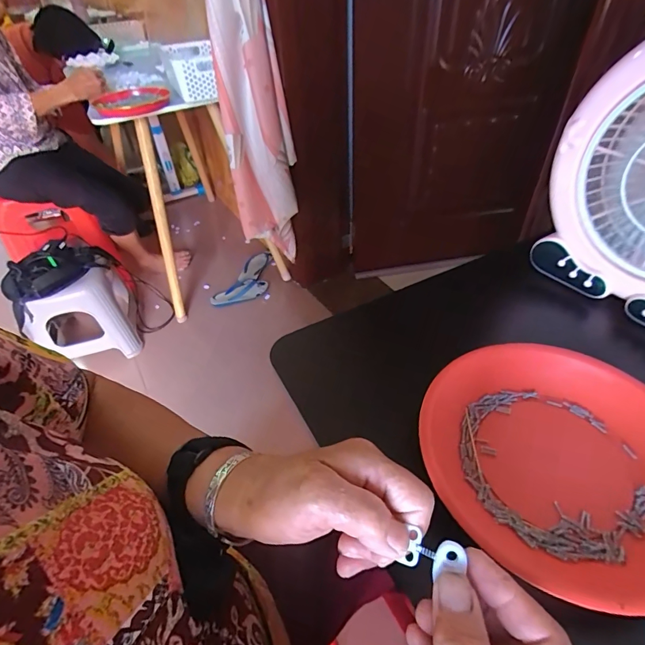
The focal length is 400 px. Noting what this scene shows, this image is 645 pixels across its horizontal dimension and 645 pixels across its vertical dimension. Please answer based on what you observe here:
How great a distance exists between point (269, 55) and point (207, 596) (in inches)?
46.78

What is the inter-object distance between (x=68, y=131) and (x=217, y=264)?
851 mm

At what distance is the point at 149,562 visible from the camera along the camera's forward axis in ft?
0.671

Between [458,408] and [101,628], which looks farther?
[458,408]

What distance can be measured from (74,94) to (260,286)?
0.866m

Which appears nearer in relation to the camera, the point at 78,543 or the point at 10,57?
the point at 78,543

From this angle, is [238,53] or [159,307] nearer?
[238,53]

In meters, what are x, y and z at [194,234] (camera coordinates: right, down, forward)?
(-0.649, -0.448, 2.026)

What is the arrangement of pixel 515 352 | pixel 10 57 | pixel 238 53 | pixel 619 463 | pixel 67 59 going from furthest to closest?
1. pixel 67 59
2. pixel 10 57
3. pixel 238 53
4. pixel 515 352
5. pixel 619 463

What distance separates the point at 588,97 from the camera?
0.374 metres

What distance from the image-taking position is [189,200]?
2.174 metres

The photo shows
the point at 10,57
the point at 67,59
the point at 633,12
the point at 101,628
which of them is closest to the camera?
the point at 101,628

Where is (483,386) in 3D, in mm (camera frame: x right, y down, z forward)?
(140, 56, 347)

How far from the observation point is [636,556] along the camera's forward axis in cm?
25.2

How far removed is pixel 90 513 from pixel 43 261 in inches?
52.38

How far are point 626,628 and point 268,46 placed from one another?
124.5cm

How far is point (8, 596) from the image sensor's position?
153mm

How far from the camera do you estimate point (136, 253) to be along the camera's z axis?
1.553 meters

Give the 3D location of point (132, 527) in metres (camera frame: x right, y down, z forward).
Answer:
(-0.098, 0.106, 0.208)

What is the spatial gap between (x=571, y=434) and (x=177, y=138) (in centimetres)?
247.1

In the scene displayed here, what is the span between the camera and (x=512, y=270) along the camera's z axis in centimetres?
48.5

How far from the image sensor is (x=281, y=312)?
160.3 cm

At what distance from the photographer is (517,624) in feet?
0.571
